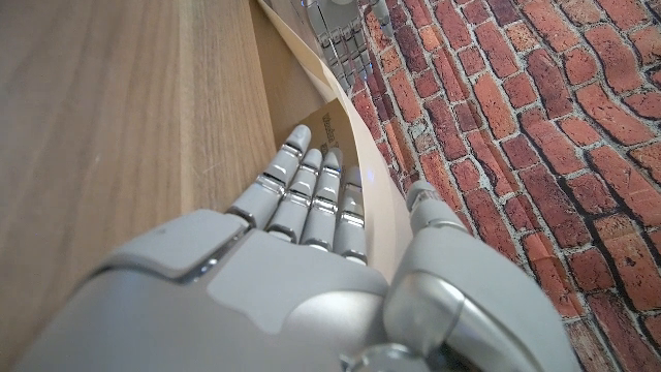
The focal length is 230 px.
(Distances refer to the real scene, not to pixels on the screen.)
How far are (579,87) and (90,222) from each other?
91.8 cm

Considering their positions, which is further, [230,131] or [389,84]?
[389,84]

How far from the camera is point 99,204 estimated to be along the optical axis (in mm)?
85

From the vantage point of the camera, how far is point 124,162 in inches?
3.87

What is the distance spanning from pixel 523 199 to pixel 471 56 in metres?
0.42

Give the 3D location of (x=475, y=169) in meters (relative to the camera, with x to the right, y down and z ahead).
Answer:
(0.390, -0.062, 0.636)

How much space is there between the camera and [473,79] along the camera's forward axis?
68.3 cm

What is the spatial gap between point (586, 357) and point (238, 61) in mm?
815

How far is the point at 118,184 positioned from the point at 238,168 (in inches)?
2.87

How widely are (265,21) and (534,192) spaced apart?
2.232 ft

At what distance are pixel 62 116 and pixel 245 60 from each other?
0.18 m

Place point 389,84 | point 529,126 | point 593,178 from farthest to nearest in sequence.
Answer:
point 389,84 > point 529,126 > point 593,178

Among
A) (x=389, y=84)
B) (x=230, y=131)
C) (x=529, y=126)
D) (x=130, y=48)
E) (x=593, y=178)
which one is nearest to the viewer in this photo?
(x=130, y=48)

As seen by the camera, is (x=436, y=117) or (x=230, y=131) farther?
(x=436, y=117)

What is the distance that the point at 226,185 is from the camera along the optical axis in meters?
0.15

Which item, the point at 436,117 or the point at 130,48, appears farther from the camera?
the point at 436,117

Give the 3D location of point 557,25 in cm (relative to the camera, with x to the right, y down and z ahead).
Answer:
(60.4, -42.4, 62.5)

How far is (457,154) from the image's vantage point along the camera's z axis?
665 millimetres

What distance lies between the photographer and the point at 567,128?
58.2cm

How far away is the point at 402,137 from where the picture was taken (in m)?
0.73

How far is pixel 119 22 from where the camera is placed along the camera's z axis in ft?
0.40

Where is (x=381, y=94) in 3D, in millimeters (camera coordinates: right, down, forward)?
(163, -322, 804)

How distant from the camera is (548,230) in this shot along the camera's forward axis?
540mm
